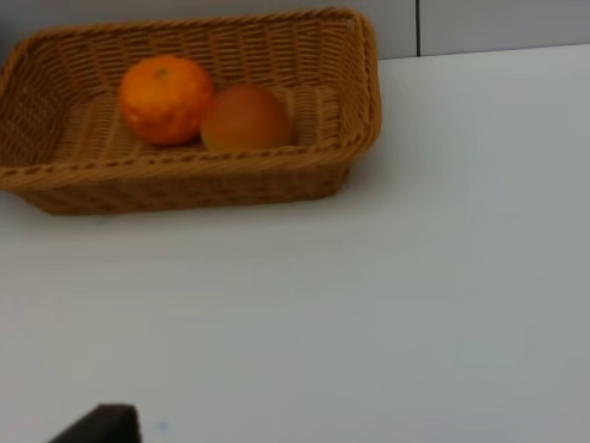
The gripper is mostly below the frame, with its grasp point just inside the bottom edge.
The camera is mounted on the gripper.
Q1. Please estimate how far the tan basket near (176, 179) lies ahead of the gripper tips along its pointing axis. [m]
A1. 0.387 metres

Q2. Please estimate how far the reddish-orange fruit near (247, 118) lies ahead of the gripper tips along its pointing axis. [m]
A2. 0.428 metres

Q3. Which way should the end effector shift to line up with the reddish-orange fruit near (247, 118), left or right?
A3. left

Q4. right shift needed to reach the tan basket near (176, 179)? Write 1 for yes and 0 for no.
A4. 0

